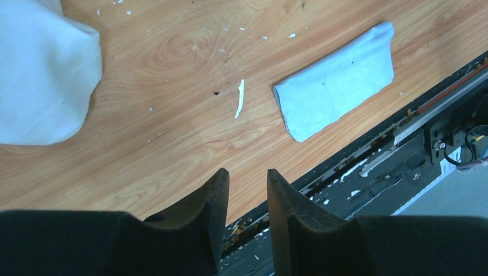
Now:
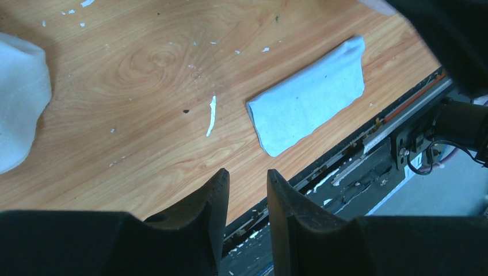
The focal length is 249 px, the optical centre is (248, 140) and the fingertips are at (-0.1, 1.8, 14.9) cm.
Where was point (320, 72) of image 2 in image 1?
[346, 57]
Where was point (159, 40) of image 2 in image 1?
[193, 26]
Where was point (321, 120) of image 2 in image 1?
[348, 107]
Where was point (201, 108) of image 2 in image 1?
[230, 91]
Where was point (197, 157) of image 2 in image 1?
[226, 138]
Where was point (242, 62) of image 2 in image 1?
[269, 48]
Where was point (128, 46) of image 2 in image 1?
[166, 31]
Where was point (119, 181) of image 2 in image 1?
[155, 156]
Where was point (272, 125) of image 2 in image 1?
[299, 110]
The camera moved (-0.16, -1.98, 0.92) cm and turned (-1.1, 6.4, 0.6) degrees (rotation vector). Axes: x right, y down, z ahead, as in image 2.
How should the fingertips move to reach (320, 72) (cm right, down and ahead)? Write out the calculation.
In image 1: (346, 57)
Lens distortion: small
Without the rotation = (346, 57) rotated by (1.1, -6.4, -0.6) degrees = (315, 54)
Disparity in y = 54 - 72 = -18 px
Pixels from centre = 54 - 140 = -86 px
Depth = (focal length * move down - pixels from centre * move ahead) / disparity = (249 * (-1.98) - (-86) * 0.92) / (-18) = (-493.02 - (-79.12)) / (-18) = -413.9 / (-18) = 23.0 cm
Right of the camera = (x - centre x) * depth / focal length = (320 - 248) * 23.0 / 249 = 6.7 cm
Down from the camera = (y - centre y) * depth / focal length = (72 - 140) * 23.0 / 249 = -6.3 cm
Offset = (right, down, depth) - fingertips = (6.7, -6.3, 23.0) - (-0.1, 1.8, 14.9) = (6.8, -8.1, 8.1) cm
If I closed now, would that point be between the fingertips? no
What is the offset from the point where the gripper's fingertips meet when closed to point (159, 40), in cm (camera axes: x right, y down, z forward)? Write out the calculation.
In image 1: (193, 26)
Lens distortion: small
Without the rotation = (193, 26) rotated by (1.1, -6.4, -0.6) degrees = (161, 17)
Disparity in y = 17 - 40 = -23 px
Pixels from centre = 17 - 140 = -123 px
Depth = (focal length * move down - pixels from centre * move ahead) / disparity = (249 * (-1.98) - (-123) * 0.92) / (-23) = (-493.02 - (-113.16)) / (-23) = -379.86 / (-23) = 16.5 cm
Right of the camera = (x - centre x) * depth / focal length = (159 - 248) * 16.5 / 249 = -5.9 cm
Down from the camera = (y - centre y) * depth / focal length = (40 - 140) * 16.5 / 249 = -6.6 cm
Offset = (right, down, depth) - fingertips = (-5.9, -6.6, 16.5) - (-0.1, 1.8, 14.9) = (-5.8, -8.4, 1.6) cm
If I closed now, would that point be between the fingertips? no
